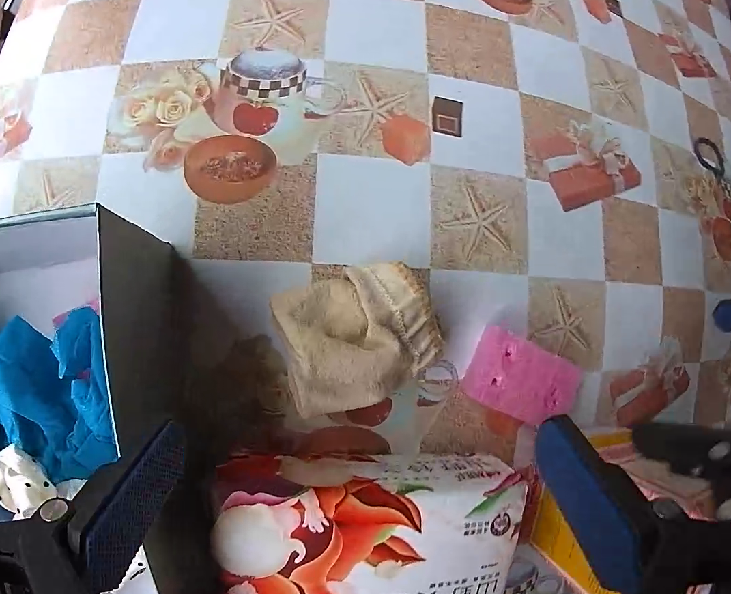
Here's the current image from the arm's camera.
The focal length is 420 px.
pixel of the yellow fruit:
Can't see any yellow fruit
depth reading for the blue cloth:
13.9 centimetres
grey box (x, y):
135,313
